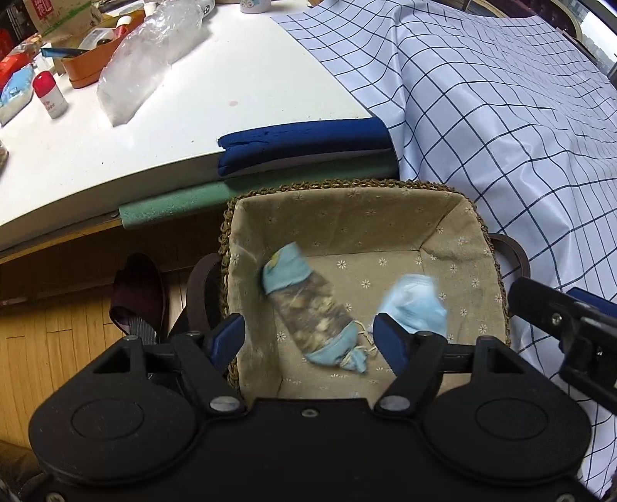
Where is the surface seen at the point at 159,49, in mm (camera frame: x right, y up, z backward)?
(-221, 294, -298)

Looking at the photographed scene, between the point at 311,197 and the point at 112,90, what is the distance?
0.289 metres

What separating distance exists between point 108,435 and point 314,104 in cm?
34.7

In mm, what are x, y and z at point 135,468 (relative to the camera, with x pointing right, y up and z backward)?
(-32, -40, -34)

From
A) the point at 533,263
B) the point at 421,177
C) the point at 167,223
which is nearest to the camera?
the point at 533,263

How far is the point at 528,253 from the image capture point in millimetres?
208

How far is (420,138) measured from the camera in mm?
298

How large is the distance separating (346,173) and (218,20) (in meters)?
0.409

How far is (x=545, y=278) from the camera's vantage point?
187 millimetres

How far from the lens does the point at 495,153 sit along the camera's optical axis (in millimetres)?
228

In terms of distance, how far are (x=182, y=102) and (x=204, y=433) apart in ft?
1.183

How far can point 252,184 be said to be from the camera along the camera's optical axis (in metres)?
0.313

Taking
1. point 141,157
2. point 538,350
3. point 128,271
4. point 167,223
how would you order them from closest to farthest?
point 538,350, point 141,157, point 128,271, point 167,223

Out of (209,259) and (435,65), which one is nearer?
(209,259)

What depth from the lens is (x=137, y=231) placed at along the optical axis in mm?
507

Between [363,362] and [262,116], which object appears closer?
[363,362]

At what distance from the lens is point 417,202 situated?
0.253 metres

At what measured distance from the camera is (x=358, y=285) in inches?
11.73

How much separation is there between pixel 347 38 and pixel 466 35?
7.71 inches

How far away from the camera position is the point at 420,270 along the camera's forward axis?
0.311 metres

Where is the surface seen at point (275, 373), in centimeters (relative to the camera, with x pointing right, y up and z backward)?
(-3.2, -10.8, -24.2)

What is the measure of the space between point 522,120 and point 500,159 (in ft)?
0.219

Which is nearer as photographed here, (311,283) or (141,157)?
(311,283)
